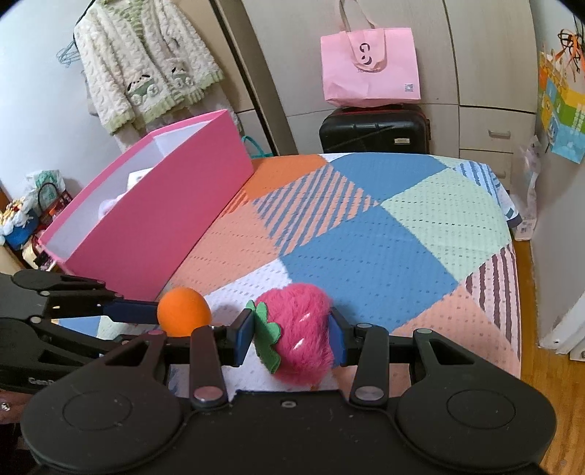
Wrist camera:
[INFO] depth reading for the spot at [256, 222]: 0.318 meters
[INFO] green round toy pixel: not found
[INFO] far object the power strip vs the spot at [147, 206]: not found
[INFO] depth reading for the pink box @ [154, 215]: 0.265 meters
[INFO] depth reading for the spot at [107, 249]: 0.221 meters
